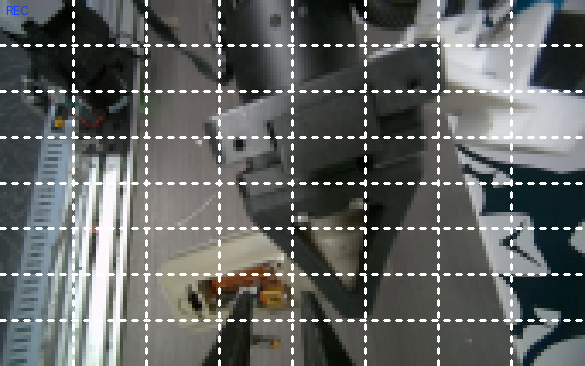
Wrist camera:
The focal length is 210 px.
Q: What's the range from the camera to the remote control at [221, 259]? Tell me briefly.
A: Roughly 0.113 m.
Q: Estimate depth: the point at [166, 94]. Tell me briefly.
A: The camera is 0.388 m from the point at [166, 94].
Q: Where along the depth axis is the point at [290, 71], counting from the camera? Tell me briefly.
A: 0.070 m from the camera.
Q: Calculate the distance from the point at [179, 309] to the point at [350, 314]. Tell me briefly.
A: Roughly 0.096 m.
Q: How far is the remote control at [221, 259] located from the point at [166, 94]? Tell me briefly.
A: My estimate is 0.385 m.
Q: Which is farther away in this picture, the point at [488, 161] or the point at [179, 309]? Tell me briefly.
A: the point at [488, 161]
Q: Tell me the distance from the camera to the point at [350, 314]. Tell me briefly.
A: It's roughly 0.102 m from the lens.
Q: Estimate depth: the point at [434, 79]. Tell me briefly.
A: The depth is 0.050 m.
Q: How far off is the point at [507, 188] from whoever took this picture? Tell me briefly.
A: Estimated at 0.449 m.
